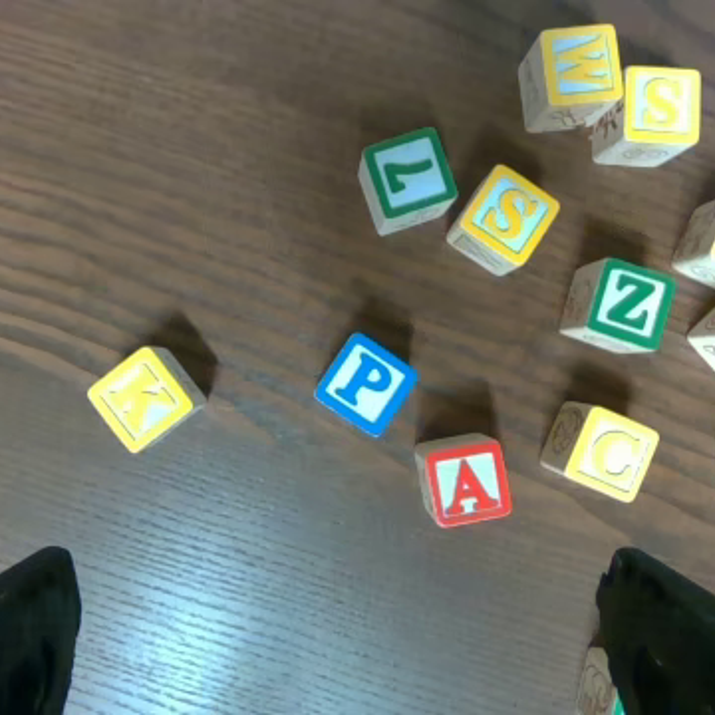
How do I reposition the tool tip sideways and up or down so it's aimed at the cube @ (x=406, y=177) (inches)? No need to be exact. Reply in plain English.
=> Just 1 inch right and 1 inch up.
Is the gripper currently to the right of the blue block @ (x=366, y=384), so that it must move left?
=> no
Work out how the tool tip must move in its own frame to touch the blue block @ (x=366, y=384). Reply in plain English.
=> You'd move 1.3 cm to the right, 4.5 cm down and 14.6 cm forward.
